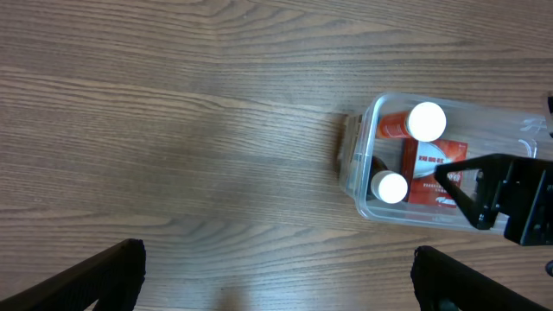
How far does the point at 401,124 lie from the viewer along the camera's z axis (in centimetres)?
25.7

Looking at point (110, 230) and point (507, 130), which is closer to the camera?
point (110, 230)

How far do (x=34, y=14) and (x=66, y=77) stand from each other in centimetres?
7.8

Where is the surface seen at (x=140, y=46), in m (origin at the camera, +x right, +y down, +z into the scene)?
(-0.168, -0.135, 0.341)

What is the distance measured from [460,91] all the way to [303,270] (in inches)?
13.26

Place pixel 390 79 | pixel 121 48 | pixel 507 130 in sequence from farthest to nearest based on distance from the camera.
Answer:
pixel 507 130
pixel 390 79
pixel 121 48

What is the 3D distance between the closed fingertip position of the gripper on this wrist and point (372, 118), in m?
0.223

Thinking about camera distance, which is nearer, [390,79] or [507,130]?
[390,79]

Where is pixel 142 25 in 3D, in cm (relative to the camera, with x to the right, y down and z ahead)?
(-16.6, -15.9, 34.0)

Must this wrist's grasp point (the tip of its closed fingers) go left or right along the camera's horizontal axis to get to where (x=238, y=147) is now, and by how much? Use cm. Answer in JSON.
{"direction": "left", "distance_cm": 5.0}

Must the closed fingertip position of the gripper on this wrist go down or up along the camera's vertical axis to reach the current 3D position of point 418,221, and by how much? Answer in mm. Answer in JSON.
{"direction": "down", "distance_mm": 41}

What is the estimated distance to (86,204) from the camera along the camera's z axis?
1.135 ft

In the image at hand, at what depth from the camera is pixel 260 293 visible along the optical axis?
0.380 metres

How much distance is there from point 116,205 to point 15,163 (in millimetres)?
125

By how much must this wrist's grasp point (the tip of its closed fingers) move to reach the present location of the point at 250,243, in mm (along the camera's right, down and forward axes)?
(-36, 82, 279)

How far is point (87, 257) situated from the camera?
350 millimetres

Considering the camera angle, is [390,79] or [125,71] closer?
[125,71]

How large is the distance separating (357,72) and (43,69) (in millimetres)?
388

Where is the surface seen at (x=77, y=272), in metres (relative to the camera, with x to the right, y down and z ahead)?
(-0.049, 0.028, 0.067)

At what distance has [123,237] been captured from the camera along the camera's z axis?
354 millimetres

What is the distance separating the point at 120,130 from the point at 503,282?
1.938 feet

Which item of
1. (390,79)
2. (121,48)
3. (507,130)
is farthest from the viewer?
(507,130)

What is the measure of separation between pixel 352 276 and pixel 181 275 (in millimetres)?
235

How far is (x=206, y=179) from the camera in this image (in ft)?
1.186

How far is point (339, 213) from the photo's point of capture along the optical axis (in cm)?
38.6

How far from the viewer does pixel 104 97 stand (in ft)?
1.116

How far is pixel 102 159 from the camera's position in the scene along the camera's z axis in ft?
1.131
